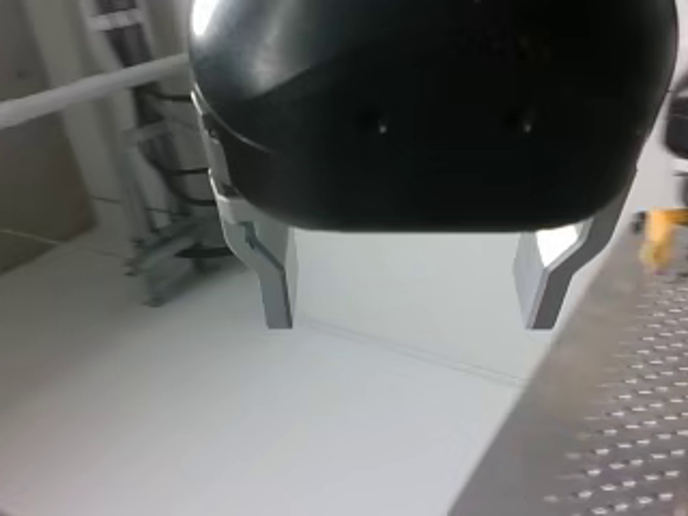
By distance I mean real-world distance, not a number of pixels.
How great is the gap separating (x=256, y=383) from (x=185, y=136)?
0.838m

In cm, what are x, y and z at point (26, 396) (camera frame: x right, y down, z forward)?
(-81.2, 35.6, 169.2)

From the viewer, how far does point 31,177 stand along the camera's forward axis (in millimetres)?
2384

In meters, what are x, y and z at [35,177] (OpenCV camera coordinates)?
(-1.110, -0.289, 2.400)

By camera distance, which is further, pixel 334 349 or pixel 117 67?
pixel 117 67

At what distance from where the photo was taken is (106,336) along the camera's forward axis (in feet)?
6.247

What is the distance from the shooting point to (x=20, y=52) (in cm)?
216.4

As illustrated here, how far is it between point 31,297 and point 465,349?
1457 mm

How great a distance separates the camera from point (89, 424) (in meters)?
1.568

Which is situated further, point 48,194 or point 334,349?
point 48,194

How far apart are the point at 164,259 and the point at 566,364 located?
1.699m

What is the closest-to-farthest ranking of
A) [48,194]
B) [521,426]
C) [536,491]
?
[536,491], [521,426], [48,194]

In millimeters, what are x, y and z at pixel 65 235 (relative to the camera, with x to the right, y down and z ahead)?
(-1061, -85, 2531)

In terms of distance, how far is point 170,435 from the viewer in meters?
1.500

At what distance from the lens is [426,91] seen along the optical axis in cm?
7.7

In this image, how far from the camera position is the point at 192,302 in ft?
6.647

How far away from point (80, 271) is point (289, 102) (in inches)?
94.30

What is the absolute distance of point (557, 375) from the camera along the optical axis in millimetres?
475

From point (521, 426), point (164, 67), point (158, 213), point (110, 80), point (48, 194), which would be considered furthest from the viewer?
point (48, 194)

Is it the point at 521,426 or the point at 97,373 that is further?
the point at 97,373

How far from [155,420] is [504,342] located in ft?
2.751

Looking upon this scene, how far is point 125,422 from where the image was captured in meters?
1.558

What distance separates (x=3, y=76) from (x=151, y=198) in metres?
0.633
